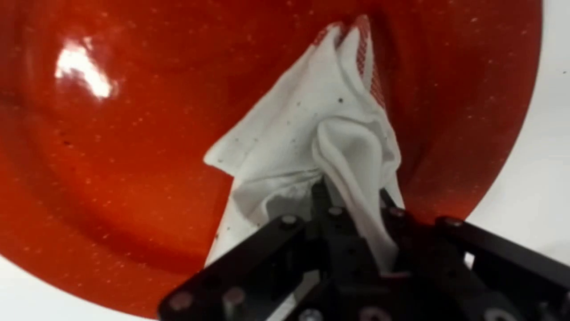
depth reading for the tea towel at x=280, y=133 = 6.0 inches
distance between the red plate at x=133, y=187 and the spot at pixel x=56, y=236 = 2.0 inches
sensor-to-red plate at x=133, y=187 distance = 7.2 inches
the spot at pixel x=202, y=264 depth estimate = 8.2 inches
